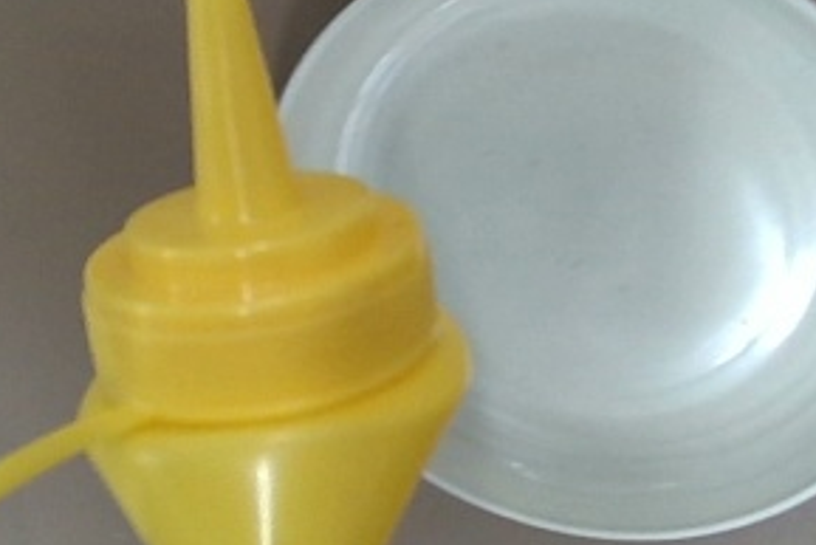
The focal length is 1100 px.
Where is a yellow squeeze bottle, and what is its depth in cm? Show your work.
Location: (283, 360)
Edge pixels: (97, 369), (421, 469)
Apparent span = sqrt((421 - 97)**2 + (469 - 369)**2) = 339 px
True span ~ 3.6 cm
Distance from the camera = focal length * true span / apparent span = 1100 * 3.6 / 339 = 11.7 cm
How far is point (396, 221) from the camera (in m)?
0.117
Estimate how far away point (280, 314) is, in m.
0.107
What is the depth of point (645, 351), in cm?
34.6
